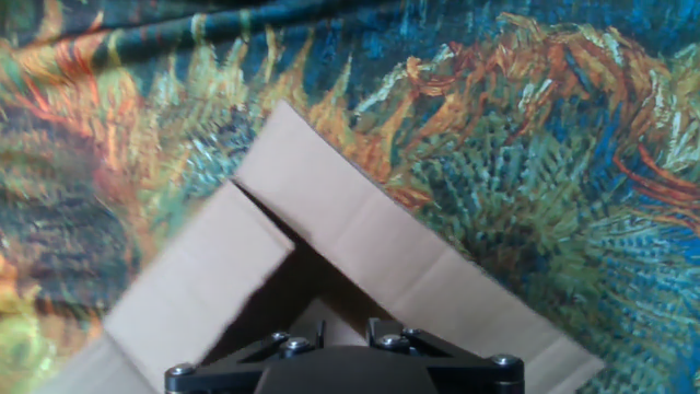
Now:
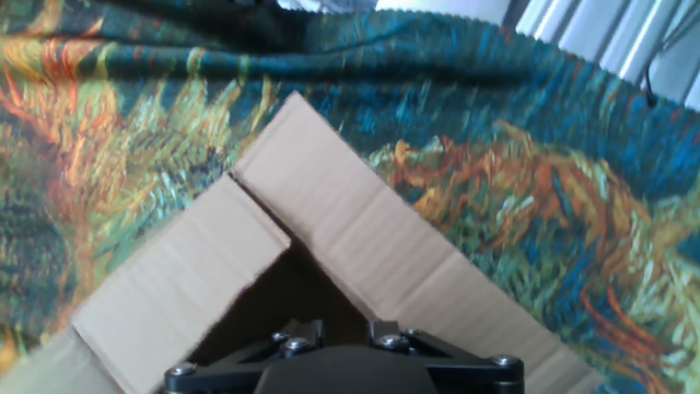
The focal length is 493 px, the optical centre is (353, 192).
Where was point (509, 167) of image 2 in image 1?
[521, 56]
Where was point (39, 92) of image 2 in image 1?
[62, 93]
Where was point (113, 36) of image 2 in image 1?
[115, 25]
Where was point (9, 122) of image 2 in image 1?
[42, 127]
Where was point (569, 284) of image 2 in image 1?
[601, 152]
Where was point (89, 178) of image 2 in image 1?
[128, 160]
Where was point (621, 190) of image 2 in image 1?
[635, 52]
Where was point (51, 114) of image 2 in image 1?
[79, 111]
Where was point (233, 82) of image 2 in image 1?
[238, 40]
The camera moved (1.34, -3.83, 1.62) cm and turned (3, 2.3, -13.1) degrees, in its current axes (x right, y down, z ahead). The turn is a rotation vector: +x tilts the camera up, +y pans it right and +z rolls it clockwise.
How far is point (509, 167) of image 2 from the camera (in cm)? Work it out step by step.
Match in image 1: (521, 56)
Lens distortion: small
Corrected for the turn = (521, 56) rotated by (-3, -2.3, 13.1) degrees = (520, 123)
Disparity in y = 123 - 167 = -44 px
Pixels from centre = 123 - 192 = -69 px
Depth = (focal length * move down - pixels from centre * move ahead) / disparity = (493 * (-3.83) - (-69) * 1.62) / (-44) = (-1888.19 - (-111.78)) / (-44) = -1776.41 / (-44) = 40.4 cm
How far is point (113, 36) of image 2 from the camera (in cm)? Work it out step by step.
Match in image 1: (115, 25)
Lens distortion: small
Corrected for the turn = (115, 25) rotated by (-3, -2.3, 13.1) degrees = (137, -1)
Disparity in y = -1 - 36 = -37 px
Pixels from centre = -1 - 192 = -193 px
Depth = (focal length * move down - pixels from centre * move ahead) / disparity = (493 * (-3.83) - (-193) * 1.62) / (-37) = (-1888.19 - (-312.66)) / (-37) = -1575.53 / (-37) = 42.6 cm
